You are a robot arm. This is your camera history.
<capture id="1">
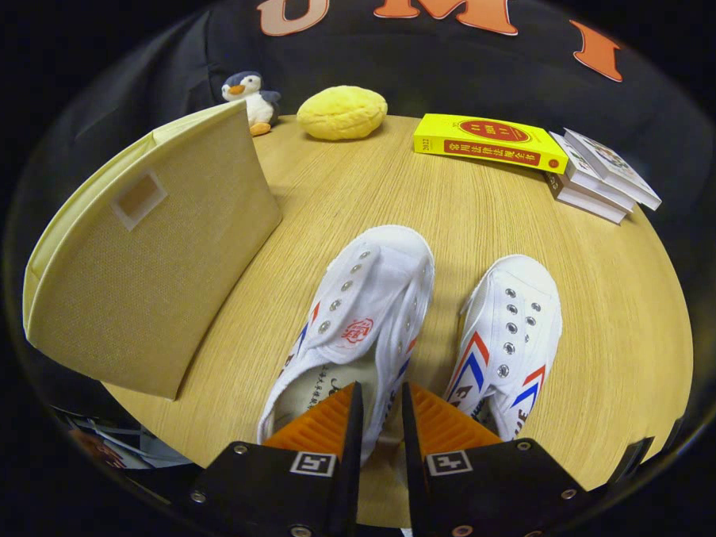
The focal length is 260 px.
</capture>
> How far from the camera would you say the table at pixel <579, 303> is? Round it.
about 21 cm
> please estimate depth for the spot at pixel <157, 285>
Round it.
about 16 cm
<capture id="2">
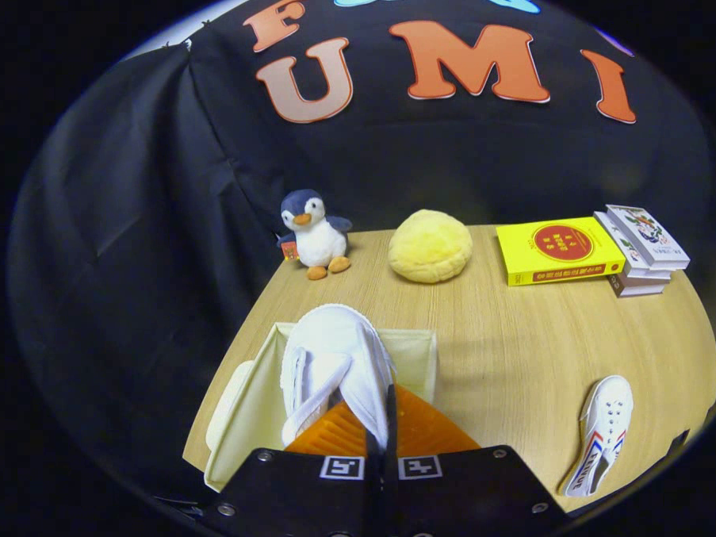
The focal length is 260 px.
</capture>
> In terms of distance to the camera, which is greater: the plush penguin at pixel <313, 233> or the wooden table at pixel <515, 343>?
the plush penguin
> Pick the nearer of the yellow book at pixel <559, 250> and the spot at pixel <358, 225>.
the yellow book at pixel <559, 250>
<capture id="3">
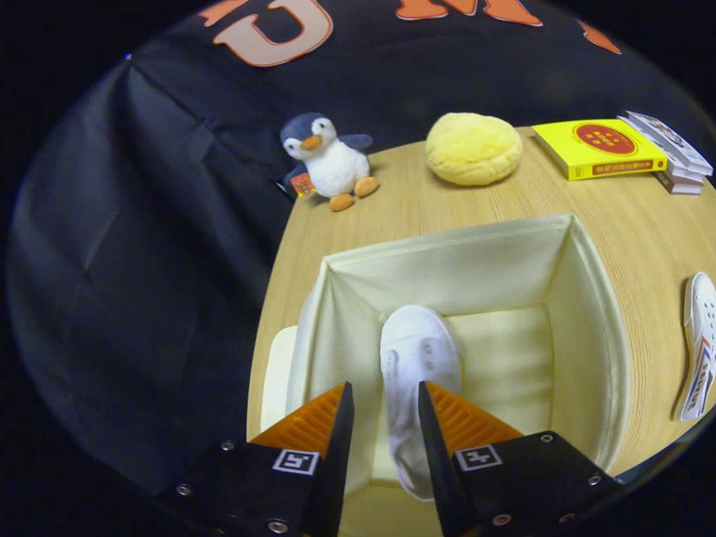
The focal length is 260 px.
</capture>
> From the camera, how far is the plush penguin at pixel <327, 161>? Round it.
about 44 cm
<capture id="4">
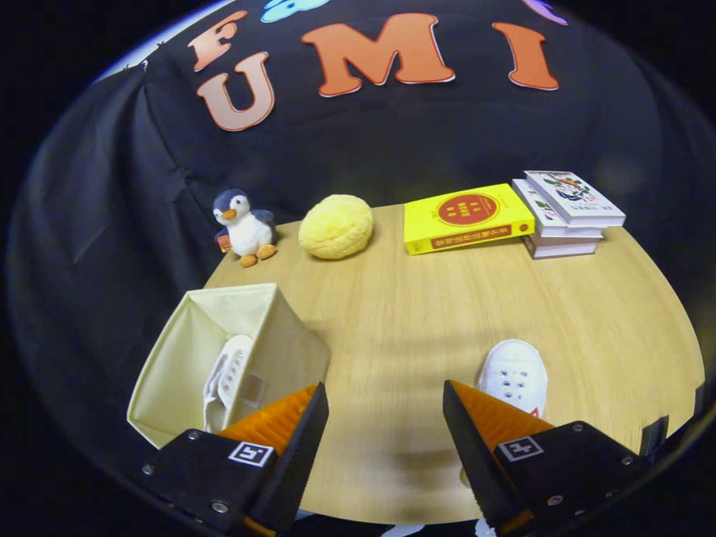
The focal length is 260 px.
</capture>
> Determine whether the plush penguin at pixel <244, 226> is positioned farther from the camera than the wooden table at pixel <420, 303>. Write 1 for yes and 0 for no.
1
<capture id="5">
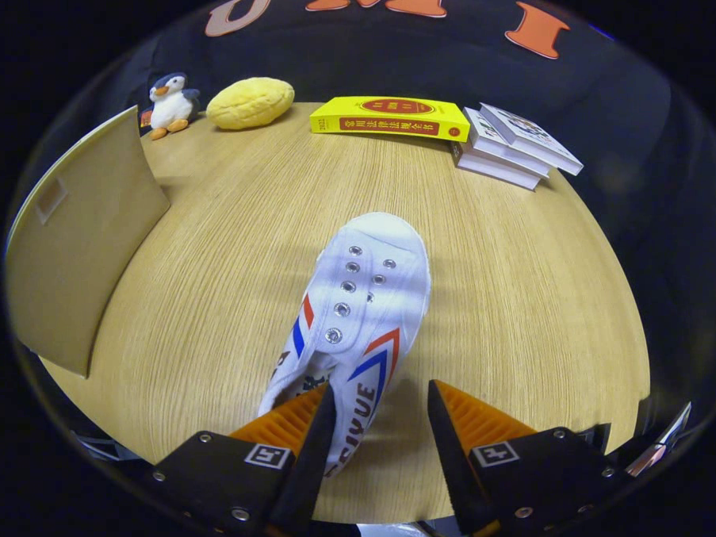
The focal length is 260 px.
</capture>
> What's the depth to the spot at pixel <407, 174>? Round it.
about 34 cm
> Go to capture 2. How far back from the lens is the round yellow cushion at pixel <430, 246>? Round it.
about 46 cm
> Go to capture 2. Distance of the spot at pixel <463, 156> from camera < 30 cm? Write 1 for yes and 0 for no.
0
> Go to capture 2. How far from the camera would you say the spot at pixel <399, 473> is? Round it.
about 5 cm
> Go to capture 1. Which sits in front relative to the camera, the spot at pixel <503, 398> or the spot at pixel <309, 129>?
the spot at pixel <503, 398>
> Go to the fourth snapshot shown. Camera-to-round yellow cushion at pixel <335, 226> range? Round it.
about 53 cm
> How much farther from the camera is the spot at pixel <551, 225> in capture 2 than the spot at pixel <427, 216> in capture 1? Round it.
18 cm
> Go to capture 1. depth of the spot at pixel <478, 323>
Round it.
about 16 cm
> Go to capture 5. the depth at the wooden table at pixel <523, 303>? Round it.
about 23 cm
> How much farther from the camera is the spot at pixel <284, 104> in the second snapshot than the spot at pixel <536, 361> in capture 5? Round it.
44 cm
